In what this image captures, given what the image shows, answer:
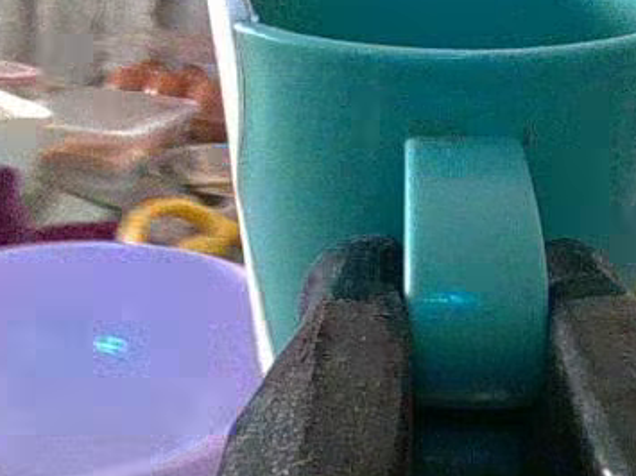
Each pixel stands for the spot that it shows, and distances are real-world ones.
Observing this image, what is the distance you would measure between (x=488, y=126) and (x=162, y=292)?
0.646ft

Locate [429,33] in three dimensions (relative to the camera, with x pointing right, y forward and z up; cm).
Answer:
(2.6, 16.7, 4.7)

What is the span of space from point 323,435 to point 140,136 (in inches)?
20.72

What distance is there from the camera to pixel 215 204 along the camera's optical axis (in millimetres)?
452

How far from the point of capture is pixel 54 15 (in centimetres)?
98.8

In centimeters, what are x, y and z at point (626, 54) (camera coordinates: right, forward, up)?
(4.0, 9.3, 2.4)

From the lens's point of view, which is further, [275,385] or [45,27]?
[45,27]

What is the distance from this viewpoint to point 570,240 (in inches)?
3.32

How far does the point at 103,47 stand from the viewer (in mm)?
946

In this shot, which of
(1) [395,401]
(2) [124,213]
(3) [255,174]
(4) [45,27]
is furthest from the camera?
(4) [45,27]

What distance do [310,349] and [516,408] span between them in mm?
23

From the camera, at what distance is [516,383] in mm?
70

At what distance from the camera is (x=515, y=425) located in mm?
75

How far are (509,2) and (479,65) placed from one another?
8.1 cm

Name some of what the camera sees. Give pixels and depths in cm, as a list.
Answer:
- teal mug (461, 163): 8.5 cm

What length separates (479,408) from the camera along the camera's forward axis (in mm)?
73

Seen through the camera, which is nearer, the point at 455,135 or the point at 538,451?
the point at 538,451

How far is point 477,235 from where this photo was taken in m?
0.075
